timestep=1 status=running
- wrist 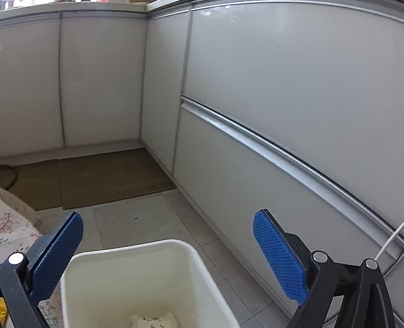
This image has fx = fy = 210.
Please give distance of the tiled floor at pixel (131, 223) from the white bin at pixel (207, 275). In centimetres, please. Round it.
47 cm
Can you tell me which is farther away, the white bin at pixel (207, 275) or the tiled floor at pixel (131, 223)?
The tiled floor
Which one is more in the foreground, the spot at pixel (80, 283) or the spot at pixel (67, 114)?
The spot at pixel (80, 283)
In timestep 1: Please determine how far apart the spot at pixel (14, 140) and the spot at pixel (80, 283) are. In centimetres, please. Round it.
85 cm
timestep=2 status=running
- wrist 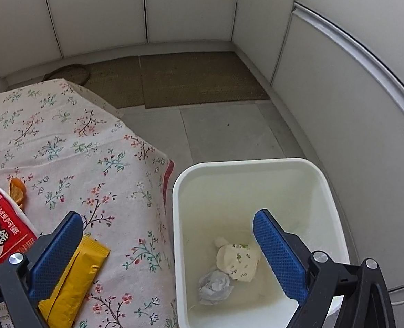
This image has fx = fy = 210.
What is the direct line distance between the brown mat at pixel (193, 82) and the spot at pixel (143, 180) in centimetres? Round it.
64 cm
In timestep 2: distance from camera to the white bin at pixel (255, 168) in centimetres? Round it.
29 cm
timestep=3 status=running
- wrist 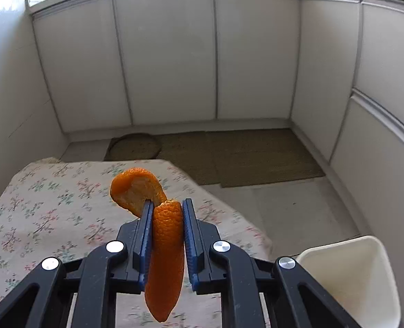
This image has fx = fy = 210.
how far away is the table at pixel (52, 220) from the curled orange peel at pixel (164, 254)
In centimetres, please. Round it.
35 cm
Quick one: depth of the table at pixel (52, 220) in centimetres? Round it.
32 cm
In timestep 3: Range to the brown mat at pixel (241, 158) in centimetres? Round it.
92 cm
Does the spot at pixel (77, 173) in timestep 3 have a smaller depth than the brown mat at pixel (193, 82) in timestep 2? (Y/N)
Y
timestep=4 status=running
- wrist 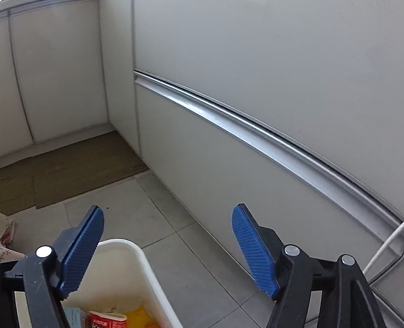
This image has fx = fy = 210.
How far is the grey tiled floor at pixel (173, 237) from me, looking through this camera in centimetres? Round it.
60 cm
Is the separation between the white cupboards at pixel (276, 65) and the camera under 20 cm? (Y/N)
N
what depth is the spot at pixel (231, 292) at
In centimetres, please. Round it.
47 cm
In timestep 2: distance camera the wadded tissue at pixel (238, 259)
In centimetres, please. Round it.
41 cm
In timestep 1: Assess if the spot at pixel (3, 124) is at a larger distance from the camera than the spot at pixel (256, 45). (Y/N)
Y
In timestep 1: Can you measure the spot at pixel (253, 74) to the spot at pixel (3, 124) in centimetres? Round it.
102 cm
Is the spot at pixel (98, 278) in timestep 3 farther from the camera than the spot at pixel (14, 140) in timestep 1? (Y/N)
N
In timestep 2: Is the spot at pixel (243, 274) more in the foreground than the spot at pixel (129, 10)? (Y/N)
Y
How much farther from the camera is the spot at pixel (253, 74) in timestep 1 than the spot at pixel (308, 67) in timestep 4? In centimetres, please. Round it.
21 cm
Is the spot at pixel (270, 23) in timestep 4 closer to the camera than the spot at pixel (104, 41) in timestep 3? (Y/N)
Y
